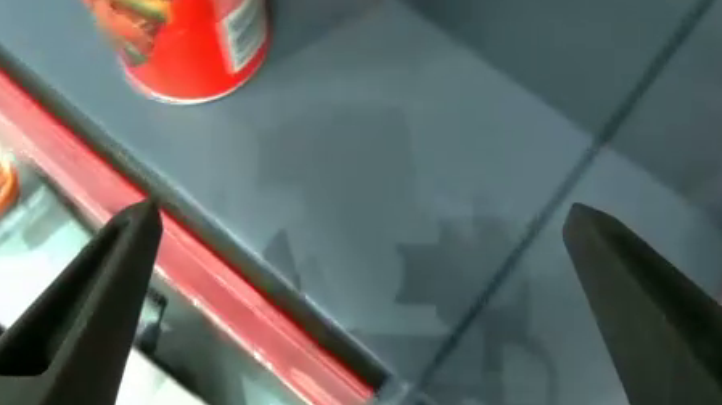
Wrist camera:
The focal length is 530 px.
### Work out how far the surface at (700, 151) is from the camera's viewpoint. Use inches.
9.7

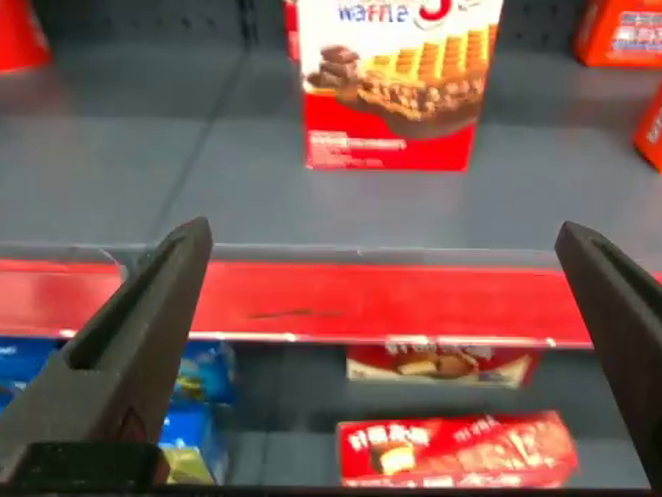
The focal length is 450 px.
### Work out how far the surface at (397, 102) is from the camera's viewpoint. Use inches.
9.6

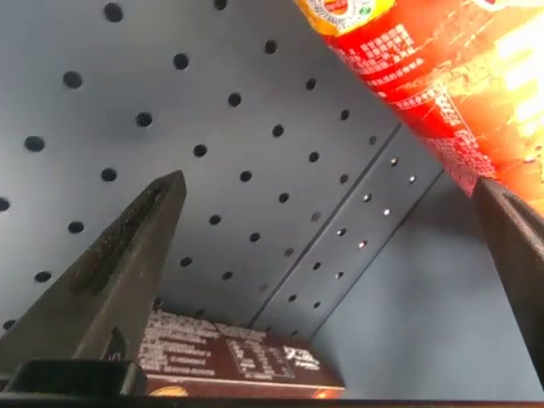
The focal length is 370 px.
### Work out how far the surface at (98, 257) is from the camera's viewpoint. Use inches.
3.5

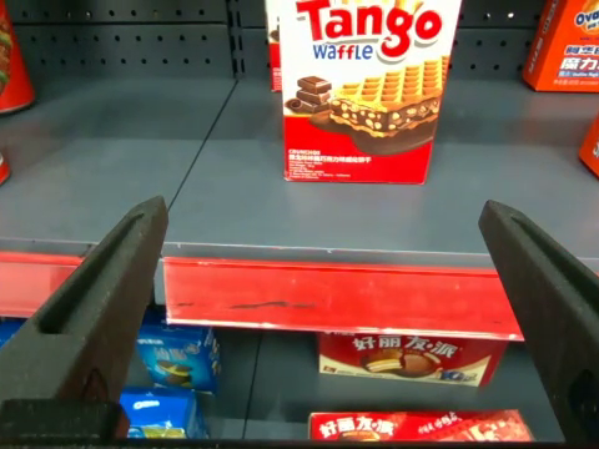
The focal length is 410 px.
### Work out how far the surface at (248, 403) is from the camera's viewpoint. Use inches.
23.2

